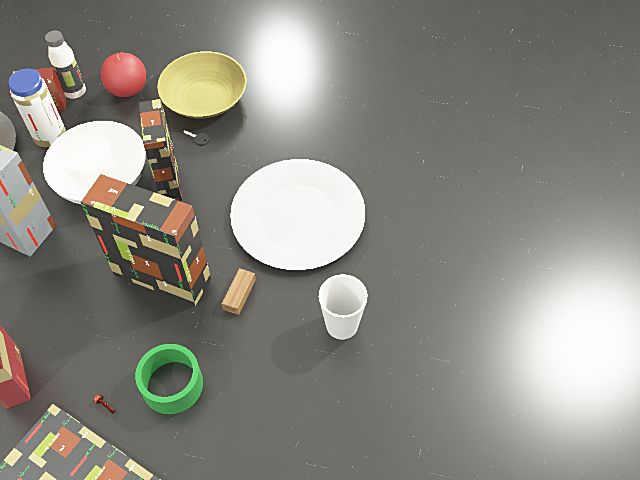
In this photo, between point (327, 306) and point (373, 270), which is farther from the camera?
point (373, 270)

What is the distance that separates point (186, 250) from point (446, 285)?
428 millimetres

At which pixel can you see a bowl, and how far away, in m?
[93, 158], 1.419 m

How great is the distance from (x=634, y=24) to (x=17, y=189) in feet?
4.071

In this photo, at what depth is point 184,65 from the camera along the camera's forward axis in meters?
1.516

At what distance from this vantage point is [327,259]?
1288 mm

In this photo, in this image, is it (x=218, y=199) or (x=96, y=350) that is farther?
(x=218, y=199)

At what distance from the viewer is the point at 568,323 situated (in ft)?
4.056

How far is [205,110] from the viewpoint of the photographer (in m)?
1.483

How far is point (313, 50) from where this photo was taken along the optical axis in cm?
157.3

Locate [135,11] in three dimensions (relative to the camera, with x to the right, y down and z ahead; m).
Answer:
(-0.389, -0.482, 1.641)

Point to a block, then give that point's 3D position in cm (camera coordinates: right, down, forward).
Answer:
(238, 291), at (-13.1, 8.3, 124.8)

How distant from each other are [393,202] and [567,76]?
18.36 inches

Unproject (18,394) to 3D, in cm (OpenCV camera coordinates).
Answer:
(-44.5, 22.8, 115.0)

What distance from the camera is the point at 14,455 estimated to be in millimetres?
1114

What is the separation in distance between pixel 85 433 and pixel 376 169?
0.663 metres

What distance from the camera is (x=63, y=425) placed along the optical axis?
1.137 meters

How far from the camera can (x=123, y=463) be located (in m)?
1.106

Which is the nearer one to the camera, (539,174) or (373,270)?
(373,270)
